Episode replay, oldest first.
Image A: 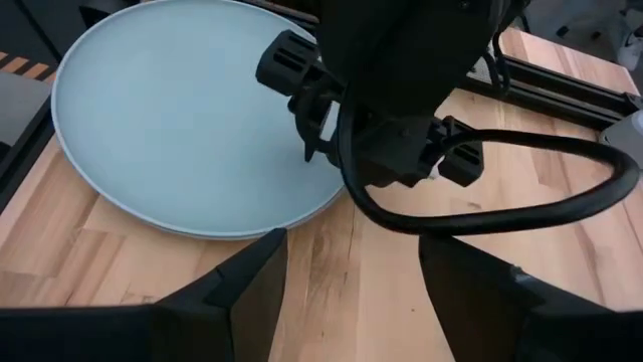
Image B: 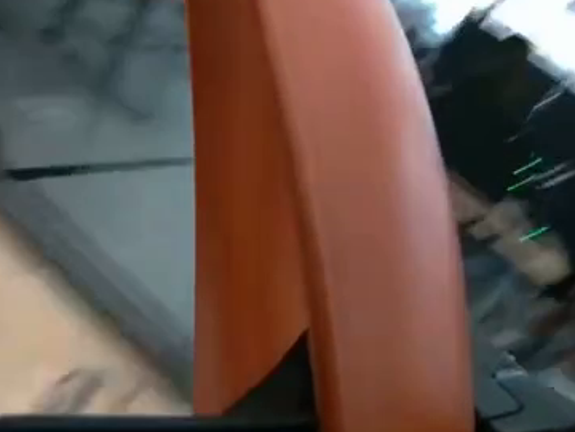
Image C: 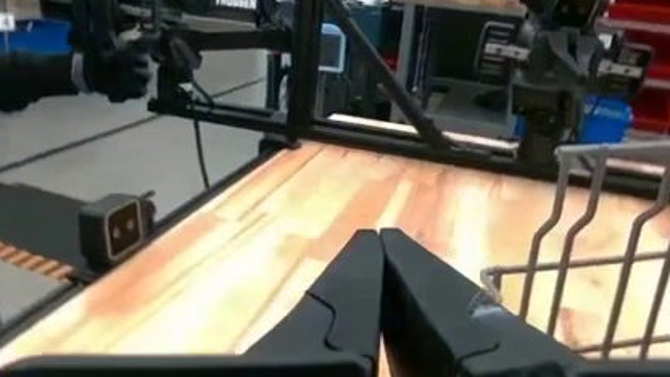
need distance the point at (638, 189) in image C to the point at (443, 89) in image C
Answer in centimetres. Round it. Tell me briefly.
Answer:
Roughly 252cm.
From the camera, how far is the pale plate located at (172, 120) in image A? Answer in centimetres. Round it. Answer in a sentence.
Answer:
It's about 30cm away.
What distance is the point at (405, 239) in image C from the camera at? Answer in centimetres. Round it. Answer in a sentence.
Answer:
It's about 10cm away.
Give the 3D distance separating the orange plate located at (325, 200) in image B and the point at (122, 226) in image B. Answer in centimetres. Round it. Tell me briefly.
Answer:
Straight line: 227cm.
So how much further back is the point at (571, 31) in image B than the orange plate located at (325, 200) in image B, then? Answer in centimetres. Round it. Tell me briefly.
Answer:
Roughly 272cm.
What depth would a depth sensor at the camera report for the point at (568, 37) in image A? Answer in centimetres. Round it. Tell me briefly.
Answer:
213cm, roughly.
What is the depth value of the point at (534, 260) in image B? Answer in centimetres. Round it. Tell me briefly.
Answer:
About 235cm from the camera.
